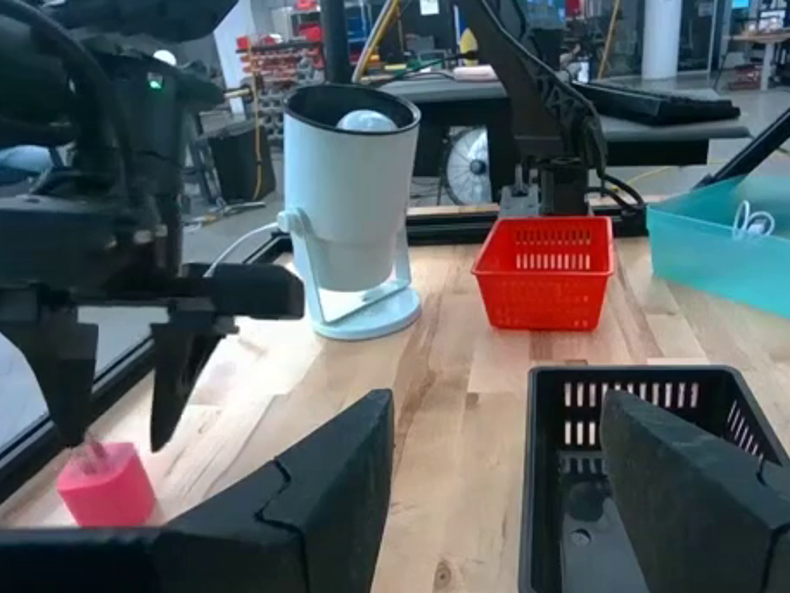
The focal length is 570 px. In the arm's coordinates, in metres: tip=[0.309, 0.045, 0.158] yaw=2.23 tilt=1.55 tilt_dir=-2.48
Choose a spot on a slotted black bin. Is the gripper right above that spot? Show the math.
Slotted black bin: at (579, 580)
Going straight down, the gripper lands: below the image
Error right in the image ≈ 0.036 m
Error up in the image ≈ 0.099 m
Image right, in the arm's axes = (cos(yaw), sin(yaw)) = (cos(2.23), sin(2.23)) = (-0.612, 0.790)
Image up, in the arm's axes = (-sin(yaw), cos(yaw)) = (-0.790, -0.612)
Move = error right × image right + error up × image up = 0.036 × (-0.612, 0.790) + 0.099 × (-0.790, -0.612) = (-0.100, -0.032) m
Target = tip + move = (0.309, 0.045) + (-0.100, -0.032) = (0.209, 0.013) m
Length of the move = √((-0.100)² + (-0.032)²) = 0.105 m
Lined up (within 0.02 m)? 0.105 ≥ 0.02, so no
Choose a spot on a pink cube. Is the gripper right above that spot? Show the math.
Pink cube: at (108, 495)
Going straight down, the gripper lands: below the image
Error right in the image ≈ -0.204 m
Error up in the image ≈ 0.145 m
Image right, in the arm's axes = (cos(yaw), sin(yaw)) = (cos(2.23), sin(2.23)) = (-0.612, 0.790)
Image up, in the arm's axes = (-sin(yaw), cos(yaw)) = (-0.790, -0.612)
Move = error right × image right + error up × image up = -0.204 × (-0.612, 0.790) + 0.145 × (-0.790, -0.612) = (0.010, -0.250) m
Target = tip + move = (0.309, 0.045) + (0.010, -0.250) = (0.319, -0.205) m
Length of the move = √(0.010² + (-0.250)²) = 0.250 m
Lined up (within 0.02 m)? 0.250 ≥ 0.02, so no
